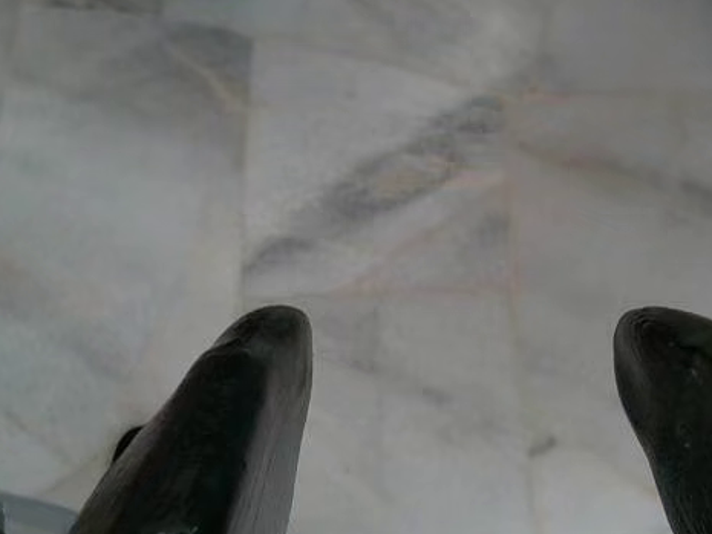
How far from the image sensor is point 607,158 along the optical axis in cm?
79.4

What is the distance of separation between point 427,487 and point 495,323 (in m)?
0.196

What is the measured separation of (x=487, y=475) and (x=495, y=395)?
0.281ft

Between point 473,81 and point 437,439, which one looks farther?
point 473,81

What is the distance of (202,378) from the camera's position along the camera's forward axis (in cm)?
7.0

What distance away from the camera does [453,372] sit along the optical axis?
0.695 metres

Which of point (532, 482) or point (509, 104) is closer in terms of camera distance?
point (532, 482)

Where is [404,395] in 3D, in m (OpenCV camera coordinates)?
(0.054, 0.144, 0.695)

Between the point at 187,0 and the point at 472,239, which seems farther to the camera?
the point at 187,0

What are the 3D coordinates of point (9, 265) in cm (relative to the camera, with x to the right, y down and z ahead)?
(-41.9, -0.1, 76.2)

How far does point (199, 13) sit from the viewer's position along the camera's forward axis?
0.865m

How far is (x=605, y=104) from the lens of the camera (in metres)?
0.816

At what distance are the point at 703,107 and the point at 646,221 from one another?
0.194 m

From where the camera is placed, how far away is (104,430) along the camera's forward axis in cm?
70.0

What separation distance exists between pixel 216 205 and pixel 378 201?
0.199 m

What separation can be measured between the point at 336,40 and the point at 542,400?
0.529 m

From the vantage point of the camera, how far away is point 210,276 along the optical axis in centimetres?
74.4

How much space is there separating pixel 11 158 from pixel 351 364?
51.5 cm

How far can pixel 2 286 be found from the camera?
2.476ft

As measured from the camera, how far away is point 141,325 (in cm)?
73.2

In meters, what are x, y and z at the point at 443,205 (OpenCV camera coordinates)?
(0.105, -0.074, 0.754)
